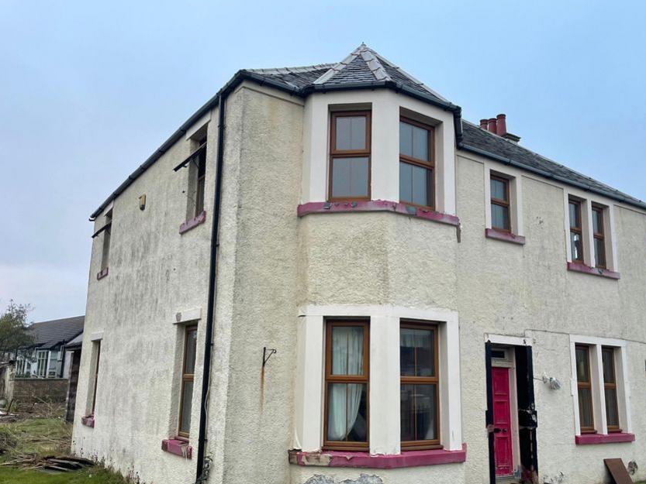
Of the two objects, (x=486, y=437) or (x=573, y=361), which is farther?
(x=573, y=361)

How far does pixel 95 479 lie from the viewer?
35.5 feet

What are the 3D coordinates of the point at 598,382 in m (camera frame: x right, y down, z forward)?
(5.74, 2.92, 11.92)

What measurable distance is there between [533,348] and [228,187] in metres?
6.69

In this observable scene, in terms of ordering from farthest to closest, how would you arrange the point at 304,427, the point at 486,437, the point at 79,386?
the point at 79,386, the point at 486,437, the point at 304,427

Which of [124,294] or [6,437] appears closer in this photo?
[124,294]

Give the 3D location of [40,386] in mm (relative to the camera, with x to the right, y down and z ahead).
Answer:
(-14547, 7439, 30103)

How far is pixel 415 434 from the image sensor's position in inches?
321

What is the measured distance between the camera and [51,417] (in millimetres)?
24577

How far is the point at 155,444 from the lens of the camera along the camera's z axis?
948 centimetres

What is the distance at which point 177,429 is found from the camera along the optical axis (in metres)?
9.16

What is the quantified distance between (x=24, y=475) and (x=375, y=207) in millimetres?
8988

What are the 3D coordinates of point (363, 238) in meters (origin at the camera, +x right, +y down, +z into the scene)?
(0.58, -0.06, 8.33)

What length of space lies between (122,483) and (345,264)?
592cm

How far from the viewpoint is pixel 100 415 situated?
507 inches

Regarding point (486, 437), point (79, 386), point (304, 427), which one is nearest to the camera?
point (304, 427)

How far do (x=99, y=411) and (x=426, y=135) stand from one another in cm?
935

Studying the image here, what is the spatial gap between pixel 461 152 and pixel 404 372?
4.63 m

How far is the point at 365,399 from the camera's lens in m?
7.96

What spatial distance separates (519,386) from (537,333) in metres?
1.10

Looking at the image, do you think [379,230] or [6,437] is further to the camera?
[6,437]

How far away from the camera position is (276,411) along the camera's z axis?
7.90m

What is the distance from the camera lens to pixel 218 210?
8609 mm
